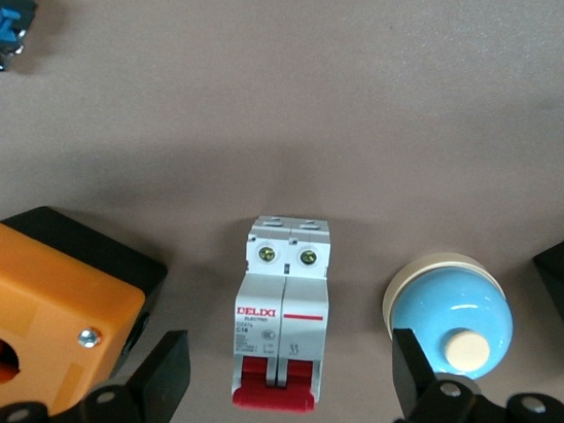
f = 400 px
**Which horizontal direction in the image must a gripper holding the circuit breaker located at (283, 313) go to deliver it to the blue round button located at (447, 318), left or right?**
right

**For someone standing in front of the camera and facing it, is the blue round button located at (447, 318) to their left or right?**
left

